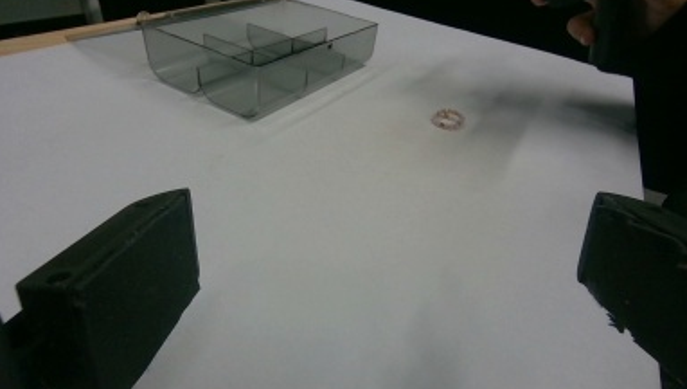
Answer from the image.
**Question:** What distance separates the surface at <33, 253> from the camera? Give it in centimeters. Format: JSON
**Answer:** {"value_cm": 18.4}

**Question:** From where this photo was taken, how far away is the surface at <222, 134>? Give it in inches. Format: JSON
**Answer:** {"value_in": 11.1}

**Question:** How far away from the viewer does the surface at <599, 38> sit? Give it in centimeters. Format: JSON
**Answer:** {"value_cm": 32.1}

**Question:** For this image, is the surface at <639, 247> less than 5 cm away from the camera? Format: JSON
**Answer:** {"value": false}

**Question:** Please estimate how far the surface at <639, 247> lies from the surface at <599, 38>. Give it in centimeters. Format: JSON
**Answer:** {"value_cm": 33.0}

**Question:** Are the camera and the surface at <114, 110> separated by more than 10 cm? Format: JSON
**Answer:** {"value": true}

